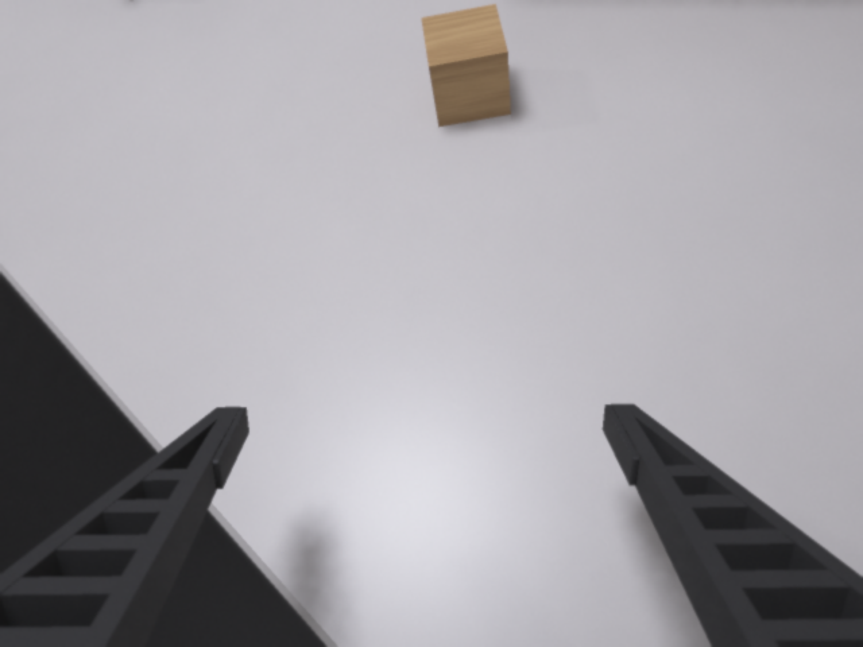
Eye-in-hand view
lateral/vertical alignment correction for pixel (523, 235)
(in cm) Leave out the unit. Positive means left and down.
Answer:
(-3.0, -2.0)
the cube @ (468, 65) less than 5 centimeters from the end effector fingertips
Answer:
nope
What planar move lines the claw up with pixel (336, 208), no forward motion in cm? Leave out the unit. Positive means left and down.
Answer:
(+2.9, -2.4)
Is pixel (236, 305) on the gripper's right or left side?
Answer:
left
